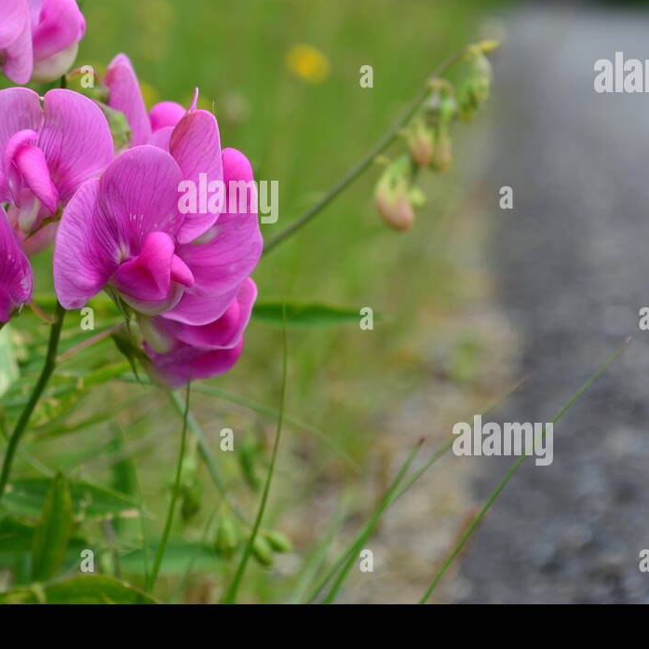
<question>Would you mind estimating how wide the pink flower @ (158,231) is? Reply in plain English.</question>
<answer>The width of the pink flower @ (158,231) is 2.6 centimeters.</answer>
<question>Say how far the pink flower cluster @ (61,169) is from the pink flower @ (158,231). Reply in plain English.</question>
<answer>A straight line from the pink flower cluster @ (61,169) to the pink flower @ (158,231) would be 1.7 centimeters long.</answer>
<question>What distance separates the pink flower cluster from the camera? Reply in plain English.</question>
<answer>The depth of the pink flower cluster is 23.0 centimeters.</answer>
